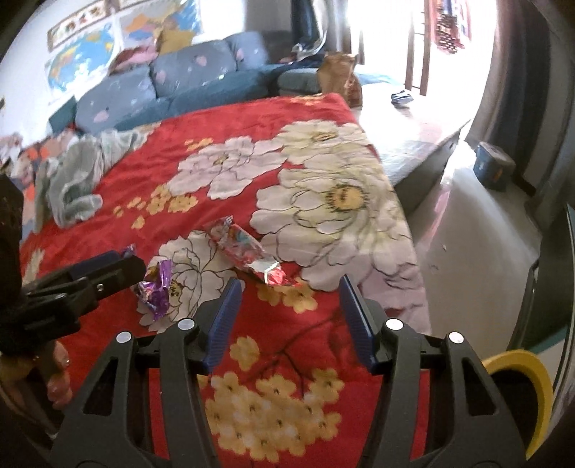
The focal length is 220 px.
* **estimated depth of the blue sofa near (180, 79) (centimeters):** 173.7
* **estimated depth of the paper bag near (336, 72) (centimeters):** 70.6
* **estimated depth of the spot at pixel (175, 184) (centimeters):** 26.9
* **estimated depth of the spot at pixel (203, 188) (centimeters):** 25.1
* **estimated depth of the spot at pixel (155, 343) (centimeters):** 6.8
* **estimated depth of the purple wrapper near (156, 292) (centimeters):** 15.0
